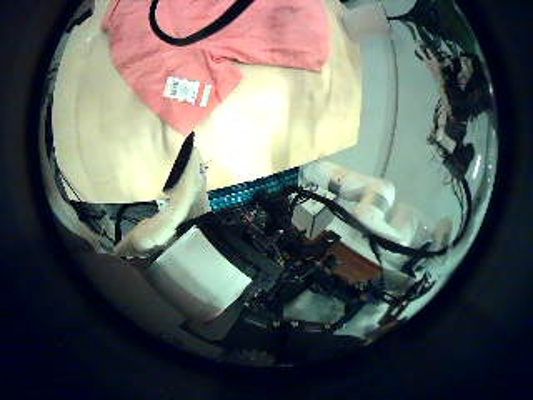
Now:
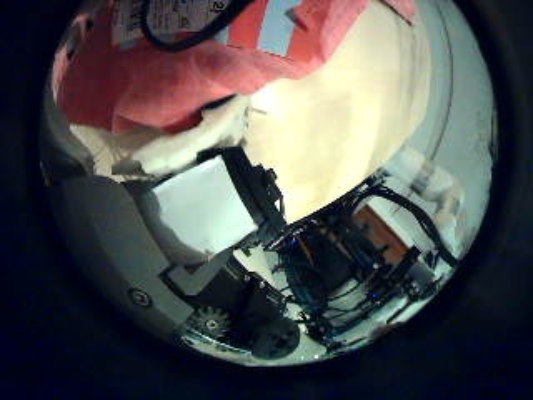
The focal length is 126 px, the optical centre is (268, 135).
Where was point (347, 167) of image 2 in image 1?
[247, 153]
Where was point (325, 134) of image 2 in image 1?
[227, 130]
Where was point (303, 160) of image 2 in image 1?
[218, 139]
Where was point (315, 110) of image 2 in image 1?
[221, 120]
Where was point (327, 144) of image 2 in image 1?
[229, 134]
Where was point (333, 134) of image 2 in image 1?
[232, 131]
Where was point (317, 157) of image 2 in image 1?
[224, 139]
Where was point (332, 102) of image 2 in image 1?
[229, 118]
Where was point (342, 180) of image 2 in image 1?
[246, 162]
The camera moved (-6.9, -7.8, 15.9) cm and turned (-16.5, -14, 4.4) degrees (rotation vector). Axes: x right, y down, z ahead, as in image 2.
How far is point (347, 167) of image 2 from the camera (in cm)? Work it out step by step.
In image 1: (247, 153)
Lens distortion: too large to triangulate
Depth by eye ~ 12.9 cm
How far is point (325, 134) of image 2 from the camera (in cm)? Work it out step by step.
In image 1: (227, 130)
Lens distortion: small
With the camera's turn undone = (227, 130) rotated by (16.5, 14, -4.4) degrees = (256, 95)
Parallax in x = 256 - 325 = -69 px
Pixels from centre = 256 - 268 = -12 px
Depth = (focal length * move right - pixels from centre * move ahead) / parallax = (126 * (-6.9) - (-12) * 15.9) / (-69) = (-869.4 - (-190.8)) / (-69) = -678.6 / (-69) = 9.8 cm
